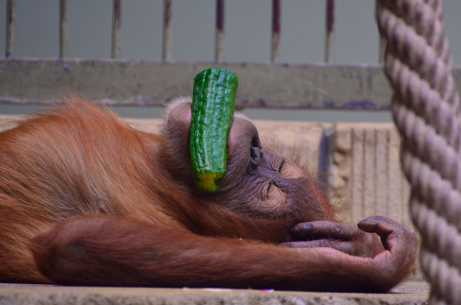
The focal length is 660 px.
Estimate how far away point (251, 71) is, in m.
1.10
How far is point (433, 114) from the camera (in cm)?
55.8
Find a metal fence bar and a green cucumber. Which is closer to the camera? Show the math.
Metal fence bar: at (184, 74), depth: about 109.7 cm
Green cucumber: at (211, 124), depth: about 74.6 cm
Compare the depths: 74.6 < 109.7
Closer: green cucumber
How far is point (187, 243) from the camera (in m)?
0.67
